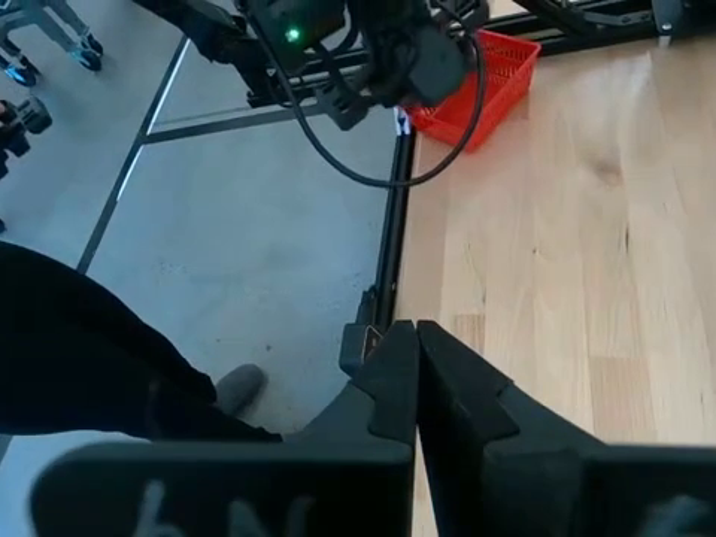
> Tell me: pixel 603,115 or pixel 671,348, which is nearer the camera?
It's pixel 671,348.
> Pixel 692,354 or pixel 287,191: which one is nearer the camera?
Going with pixel 692,354.
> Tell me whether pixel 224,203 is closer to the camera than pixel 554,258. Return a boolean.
false
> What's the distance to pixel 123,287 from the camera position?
Pixel 123,287 sits about 208.9 cm away.
